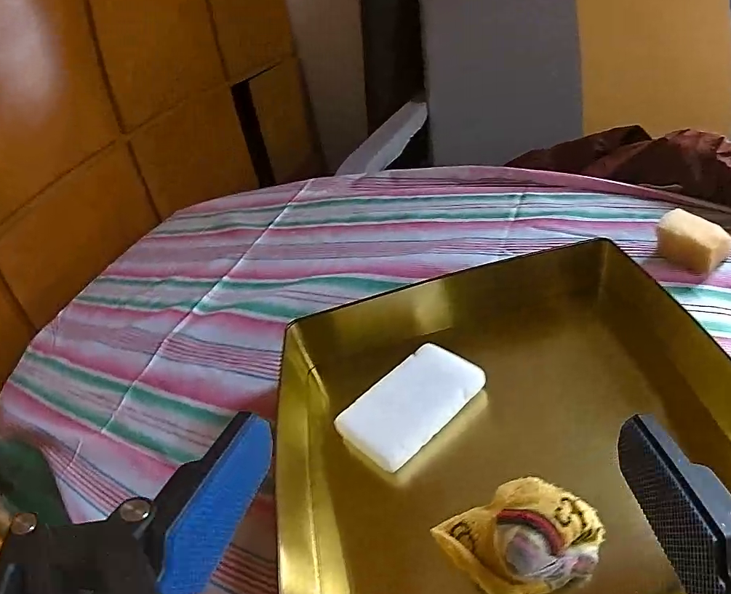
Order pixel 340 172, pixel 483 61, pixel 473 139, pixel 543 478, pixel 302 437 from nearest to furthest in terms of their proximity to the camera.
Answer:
1. pixel 543 478
2. pixel 302 437
3. pixel 340 172
4. pixel 483 61
5. pixel 473 139

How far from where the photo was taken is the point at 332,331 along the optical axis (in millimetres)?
362

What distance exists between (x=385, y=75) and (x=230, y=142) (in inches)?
17.63

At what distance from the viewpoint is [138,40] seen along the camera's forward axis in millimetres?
770

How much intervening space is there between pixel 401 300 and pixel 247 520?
0.670ft

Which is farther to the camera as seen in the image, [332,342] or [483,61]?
[483,61]

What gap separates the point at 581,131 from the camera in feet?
2.909

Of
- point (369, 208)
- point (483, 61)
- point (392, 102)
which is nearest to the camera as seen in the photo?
point (369, 208)

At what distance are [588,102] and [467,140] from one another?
31.2 centimetres

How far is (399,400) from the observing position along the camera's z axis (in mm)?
303

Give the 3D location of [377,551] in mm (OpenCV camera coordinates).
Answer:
(2, 151, 236)

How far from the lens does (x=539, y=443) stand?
0.865 feet

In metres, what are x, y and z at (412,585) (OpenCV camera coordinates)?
(0.020, 0.162, 0.213)

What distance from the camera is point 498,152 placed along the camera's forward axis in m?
1.005

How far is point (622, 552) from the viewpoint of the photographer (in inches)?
7.41

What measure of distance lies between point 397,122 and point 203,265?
0.579 metres

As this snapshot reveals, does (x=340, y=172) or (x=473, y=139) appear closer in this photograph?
(x=340, y=172)

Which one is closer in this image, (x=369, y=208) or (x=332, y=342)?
(x=332, y=342)

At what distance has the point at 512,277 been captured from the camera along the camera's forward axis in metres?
0.349

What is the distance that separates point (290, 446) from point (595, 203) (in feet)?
1.384

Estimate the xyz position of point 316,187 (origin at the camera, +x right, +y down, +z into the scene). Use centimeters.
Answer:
(-7.9, -16.9, 68.6)

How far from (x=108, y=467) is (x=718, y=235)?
1.970 ft

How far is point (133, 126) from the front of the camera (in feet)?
2.684
